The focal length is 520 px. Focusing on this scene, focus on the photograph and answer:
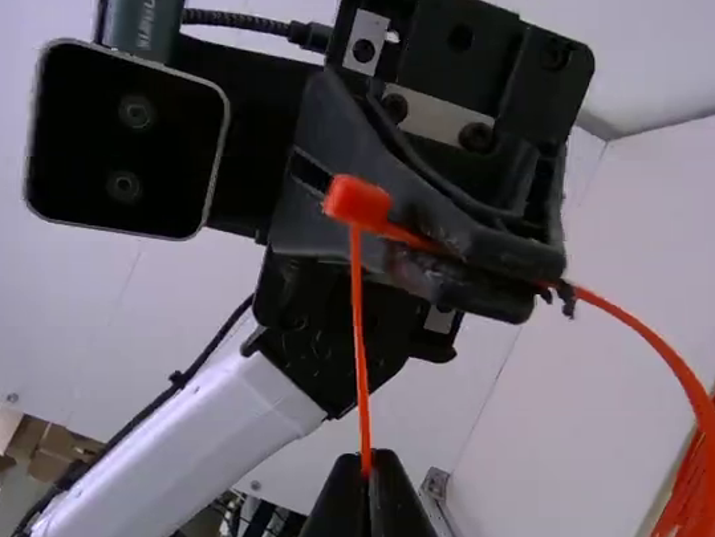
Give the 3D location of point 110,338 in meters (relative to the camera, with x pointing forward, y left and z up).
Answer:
(0.791, 0.375, -0.107)

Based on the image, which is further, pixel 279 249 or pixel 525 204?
pixel 279 249

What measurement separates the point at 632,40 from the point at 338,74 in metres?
0.642

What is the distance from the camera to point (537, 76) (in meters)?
0.131

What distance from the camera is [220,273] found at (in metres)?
0.801

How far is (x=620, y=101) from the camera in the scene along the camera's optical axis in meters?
0.766

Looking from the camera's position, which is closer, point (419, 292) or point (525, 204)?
point (419, 292)

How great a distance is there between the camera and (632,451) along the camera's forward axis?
52.9 centimetres

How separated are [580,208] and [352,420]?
51.4 centimetres

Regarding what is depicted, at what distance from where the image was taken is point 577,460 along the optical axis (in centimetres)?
59.9

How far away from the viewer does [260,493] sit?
842mm

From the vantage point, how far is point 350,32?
0.140 metres

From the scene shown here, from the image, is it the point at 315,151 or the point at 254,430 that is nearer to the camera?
the point at 315,151

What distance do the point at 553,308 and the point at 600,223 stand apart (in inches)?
5.73

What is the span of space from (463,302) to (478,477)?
80.5 cm

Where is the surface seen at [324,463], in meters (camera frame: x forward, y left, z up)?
(0.848, 0.055, -0.323)

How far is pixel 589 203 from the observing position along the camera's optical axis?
835 mm

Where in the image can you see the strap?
(360, 350)
